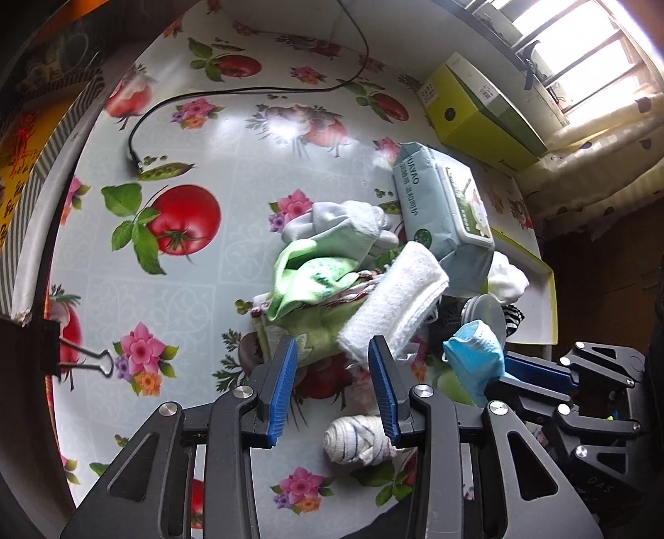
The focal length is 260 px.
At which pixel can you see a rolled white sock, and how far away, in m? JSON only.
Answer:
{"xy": [357, 438], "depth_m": 0.164}

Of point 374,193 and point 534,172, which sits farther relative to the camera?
point 534,172

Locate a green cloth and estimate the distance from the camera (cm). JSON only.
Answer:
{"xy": [311, 278], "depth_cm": 15.3}

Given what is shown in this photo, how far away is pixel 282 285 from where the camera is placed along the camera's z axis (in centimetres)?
14.5

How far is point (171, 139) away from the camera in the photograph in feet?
0.637

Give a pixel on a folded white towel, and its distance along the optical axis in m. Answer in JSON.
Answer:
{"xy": [396, 305], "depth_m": 0.176}

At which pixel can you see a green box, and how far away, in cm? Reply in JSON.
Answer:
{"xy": [482, 112], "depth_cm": 28.1}

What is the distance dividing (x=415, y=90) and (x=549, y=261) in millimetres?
880

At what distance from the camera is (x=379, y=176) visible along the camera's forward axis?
11.02 inches

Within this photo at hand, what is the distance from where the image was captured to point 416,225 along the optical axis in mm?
248

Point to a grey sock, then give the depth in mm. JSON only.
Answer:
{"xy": [345, 226], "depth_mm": 185}

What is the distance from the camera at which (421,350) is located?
0.246 m

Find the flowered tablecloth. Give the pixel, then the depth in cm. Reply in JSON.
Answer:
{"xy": [199, 299], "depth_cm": 18.1}

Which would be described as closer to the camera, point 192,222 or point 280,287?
point 280,287

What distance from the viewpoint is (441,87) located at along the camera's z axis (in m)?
0.330

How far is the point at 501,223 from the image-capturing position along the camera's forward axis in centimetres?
37.8

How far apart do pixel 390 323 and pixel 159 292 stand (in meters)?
0.178

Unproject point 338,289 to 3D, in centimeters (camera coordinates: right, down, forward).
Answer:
(0.5, 0.7, 16.4)

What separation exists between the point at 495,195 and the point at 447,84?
228 mm

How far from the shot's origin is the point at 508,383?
0.103 m

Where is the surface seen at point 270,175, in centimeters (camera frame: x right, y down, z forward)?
(-5.7, -10.0, 22.7)

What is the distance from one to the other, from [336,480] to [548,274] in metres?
0.525

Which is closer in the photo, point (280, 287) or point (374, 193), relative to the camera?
point (280, 287)
